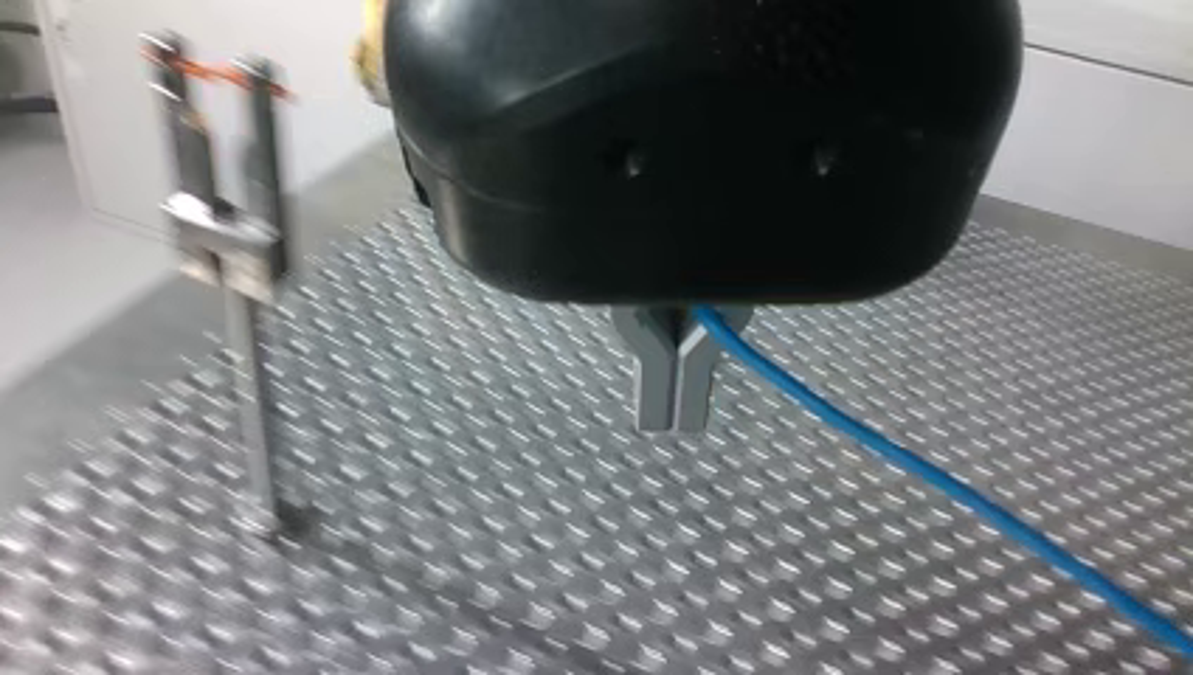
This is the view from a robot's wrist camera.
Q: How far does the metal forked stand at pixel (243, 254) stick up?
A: about 16.6 cm
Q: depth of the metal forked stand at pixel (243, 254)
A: about 23.6 cm
